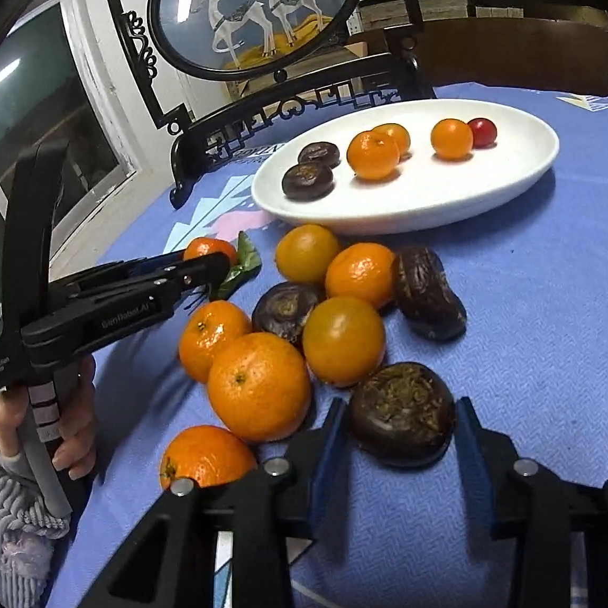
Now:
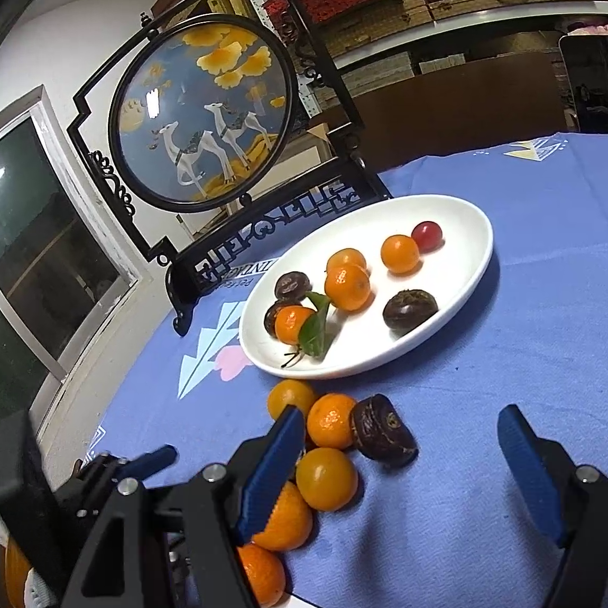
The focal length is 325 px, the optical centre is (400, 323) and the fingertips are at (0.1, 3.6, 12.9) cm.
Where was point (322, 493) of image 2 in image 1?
[338, 354]
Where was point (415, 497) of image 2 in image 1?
[460, 384]
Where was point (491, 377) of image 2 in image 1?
[554, 266]
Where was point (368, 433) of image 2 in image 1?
[422, 281]
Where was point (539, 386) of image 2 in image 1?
[606, 287]
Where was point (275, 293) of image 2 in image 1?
[298, 158]
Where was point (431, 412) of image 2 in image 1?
[484, 288]
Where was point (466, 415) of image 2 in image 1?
[526, 298]
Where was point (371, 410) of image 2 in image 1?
[428, 255]
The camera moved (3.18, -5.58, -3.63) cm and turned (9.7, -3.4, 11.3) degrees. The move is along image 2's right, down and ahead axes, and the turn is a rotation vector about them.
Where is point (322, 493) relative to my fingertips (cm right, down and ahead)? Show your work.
Same point in image 1: (338, 354)
Lens distortion: too large to triangulate
Depth by eye ≈ 15.5 cm
Right of the camera ≈ -4.2 cm
Down from the camera ≈ 9.2 cm
Offset = (right, down, depth) - fingertips = (-4.2, 9.2, 15.5) - (0.1, 3.6, 12.9) = (-4.3, 5.6, 2.6) cm
Would closing now pinch that exact spot? no
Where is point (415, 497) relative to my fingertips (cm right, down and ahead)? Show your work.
Same point in image 1: (460, 384)
Lens distortion: significant, but it mostly cancels in the depth
With the camera's turn undone = (460, 384) rotated by (-9.7, 3.4, -11.3) degrees = (500, 428)
Parallax in x = 500 - 415 = 85 px
Pixels from centre = 500 - 400 = 100 px
Depth = (focal length · move right - pixels from centre · move ahead) / parallax = (325 · 3.18 - 100 · (-3.63)) / 85 = (1033.5 - (-363)) / 85 = 1396.5 / 85 = 16.4 cm
Right of the camera ≈ 0.9 cm
Down from the camera ≈ 9.8 cm
Offset = (right, down, depth) - fingertips = (0.9, 9.8, 16.4) - (0.1, 3.6, 12.9) = (0.8, 6.2, 3.5) cm
Would closing now pinch that exact spot? no
